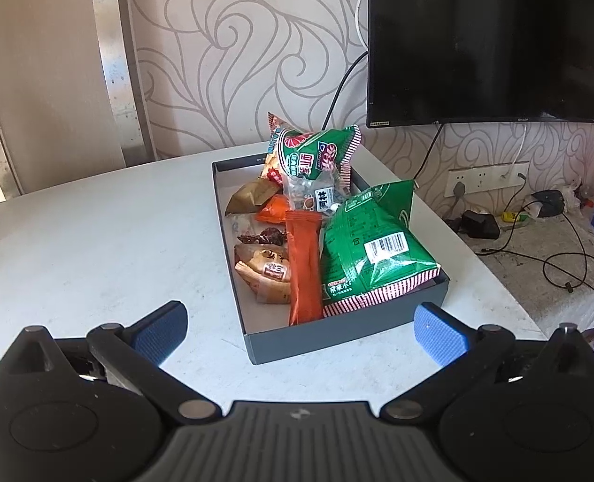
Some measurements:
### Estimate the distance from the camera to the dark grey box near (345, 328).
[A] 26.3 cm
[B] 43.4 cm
[A]

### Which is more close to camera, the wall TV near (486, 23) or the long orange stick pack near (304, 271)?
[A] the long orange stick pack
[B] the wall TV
[A]

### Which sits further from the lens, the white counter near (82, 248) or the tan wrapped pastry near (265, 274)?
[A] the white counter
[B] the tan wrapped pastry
[A]

